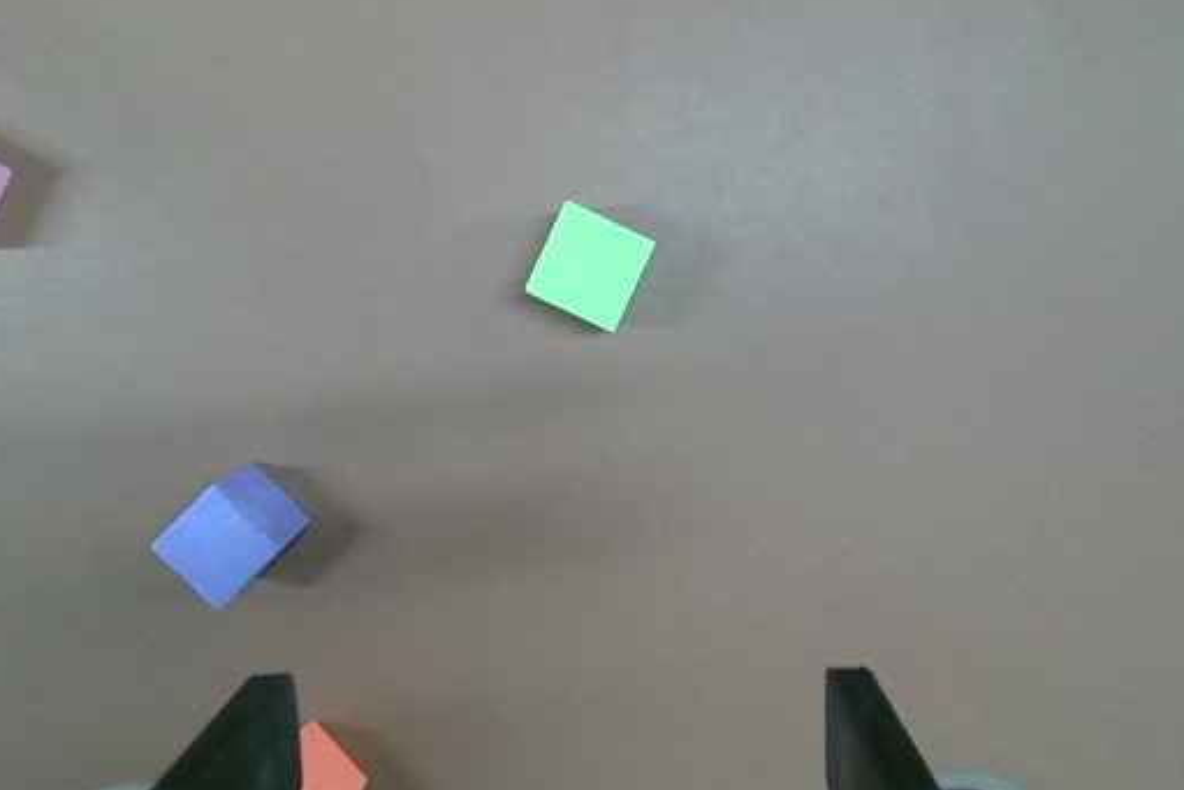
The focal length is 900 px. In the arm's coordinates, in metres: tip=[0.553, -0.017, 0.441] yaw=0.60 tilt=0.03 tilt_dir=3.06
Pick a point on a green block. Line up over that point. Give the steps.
Green block: at (592, 267)
Spot straight below the gripper: (616, 379)
Gap right in the image ≈ -0.013 m
Gap up in the image ≈ 0.075 m
Image right, in the arm's axes = (cos(yaw), sin(yaw)) = (cos(0.60), sin(0.60)) = (0.825, 0.565)
Image up, in the arm's axes = (-sin(yaw), cos(yaw)) = (-0.565, 0.825)
Move = gap right * image right + gap up * image up = -0.013 * (0.825, 0.565) + 0.075 * (-0.565, 0.825) = (-0.053, 0.055) m
New position = tip + move = (0.553, -0.017) + (-0.053, 0.055) = (0.500, 0.038) m
Distance to move = sqrt((-0.053)^2 + 0.055^2) = 0.076 m
Lined up before the move (within 0.02 m)? 0.076 >= 0.02, so no
